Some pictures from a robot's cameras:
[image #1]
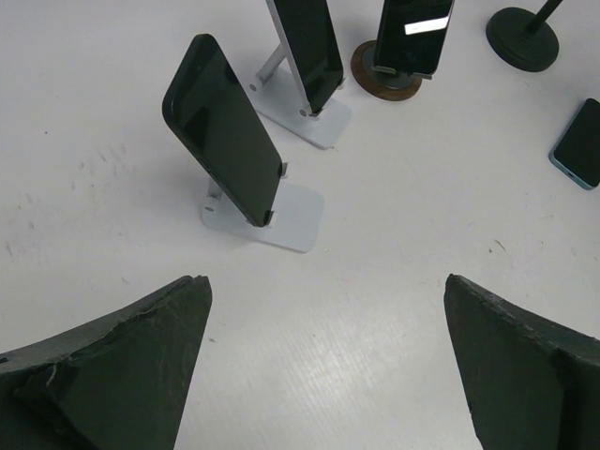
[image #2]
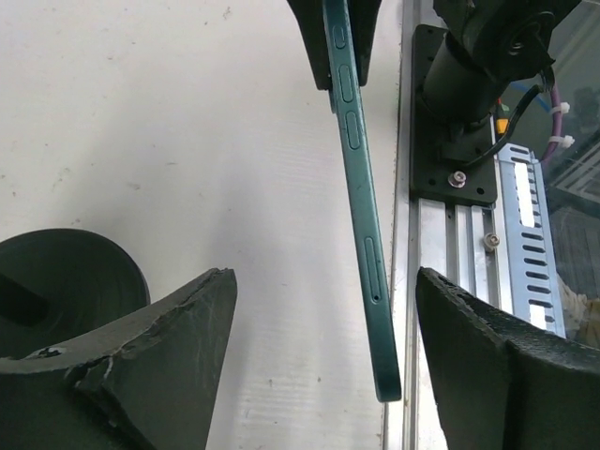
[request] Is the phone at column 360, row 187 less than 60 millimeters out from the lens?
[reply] nope
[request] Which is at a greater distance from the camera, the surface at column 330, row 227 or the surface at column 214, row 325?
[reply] the surface at column 330, row 227
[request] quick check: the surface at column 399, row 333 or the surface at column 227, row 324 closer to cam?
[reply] the surface at column 227, row 324
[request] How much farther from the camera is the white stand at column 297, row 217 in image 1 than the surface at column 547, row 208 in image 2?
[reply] 78 millimeters
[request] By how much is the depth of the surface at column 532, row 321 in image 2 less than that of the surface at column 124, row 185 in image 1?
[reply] 112 millimeters
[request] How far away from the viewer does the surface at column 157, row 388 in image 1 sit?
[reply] approx. 107 millimeters
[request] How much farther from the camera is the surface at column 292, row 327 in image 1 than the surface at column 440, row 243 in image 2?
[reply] 63 millimeters
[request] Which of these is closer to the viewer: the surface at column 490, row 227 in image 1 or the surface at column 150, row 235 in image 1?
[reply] the surface at column 150, row 235 in image 1
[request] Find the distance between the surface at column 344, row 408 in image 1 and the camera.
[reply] approx. 342 millimeters
